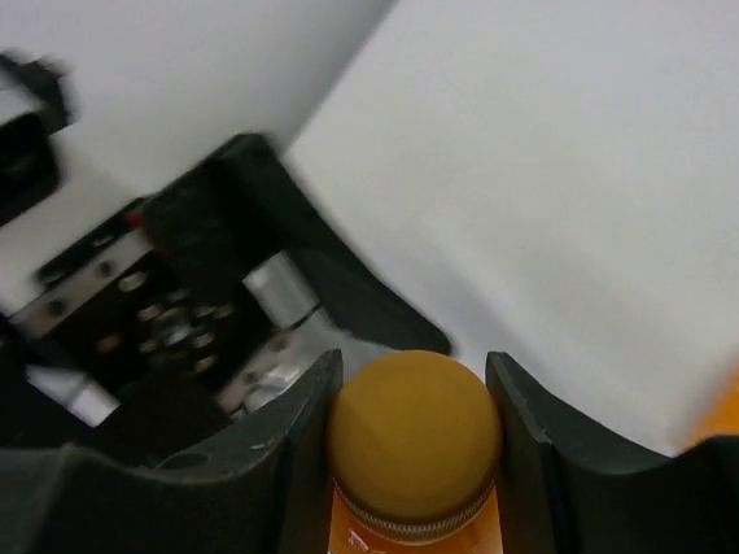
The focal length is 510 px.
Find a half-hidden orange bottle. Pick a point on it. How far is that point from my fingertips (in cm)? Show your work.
Where the fingertips would meet: pixel (414, 364), depth ≈ 14.9 cm
Half-hidden orange bottle: pixel (412, 422), depth ≈ 10.8 cm
Forward = object depth - fingertip depth = 10.8 - 14.9 = -4.1 cm
Right of the fingertips ≈ 0.0 cm
Down from the fingertips ≈ 0.6 cm
Straight-line distance = sqrt(forward^2 + right^2 + down^2) = sqrt((-4.1)^2 + 0.0^2 + 0.6^2) = 4.1 cm
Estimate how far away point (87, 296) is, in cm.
17.9
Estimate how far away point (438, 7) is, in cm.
59.7
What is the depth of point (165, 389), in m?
0.190
